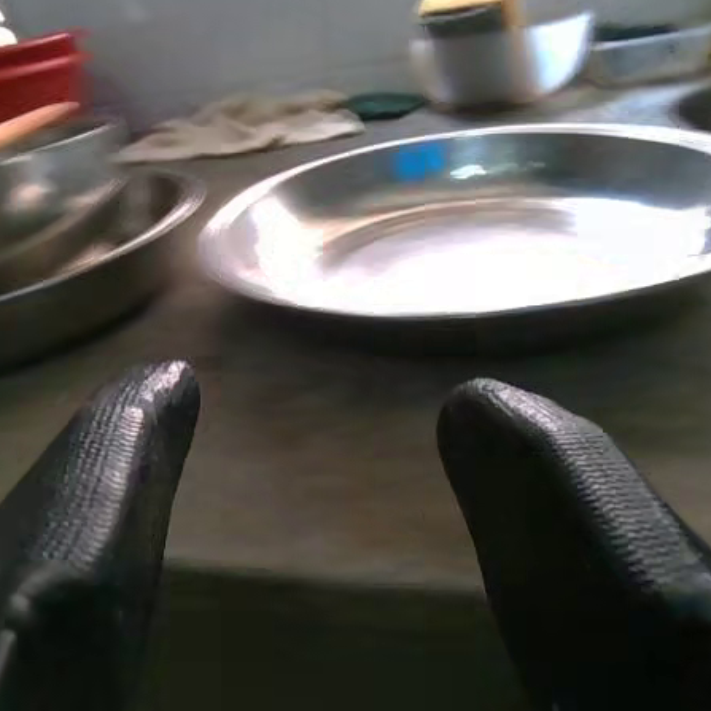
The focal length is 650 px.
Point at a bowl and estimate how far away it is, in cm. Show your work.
Pixel: (511, 67)
Edges: (413, 71), (586, 55)
Apparent size = sqrt((586 - 413)**2 + (71 - 55)**2) = 174 px
Actual size ~ 13.0 cm
Depth = focal length * actual size / apparent size = 650 * 13.0 / 174 = 48.6 cm
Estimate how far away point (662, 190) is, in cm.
23.6
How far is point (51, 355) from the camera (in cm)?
23.1
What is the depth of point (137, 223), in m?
0.290
